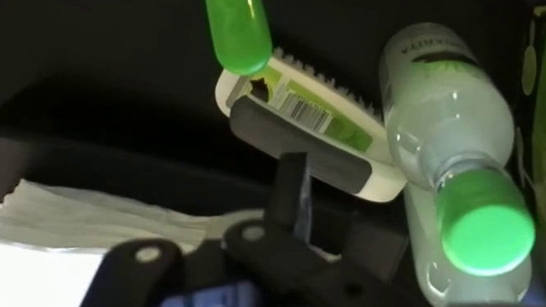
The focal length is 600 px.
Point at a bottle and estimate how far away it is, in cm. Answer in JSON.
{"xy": [446, 109], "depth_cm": 21.5}
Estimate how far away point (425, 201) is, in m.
0.276
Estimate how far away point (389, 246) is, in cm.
30.9
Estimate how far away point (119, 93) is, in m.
0.321
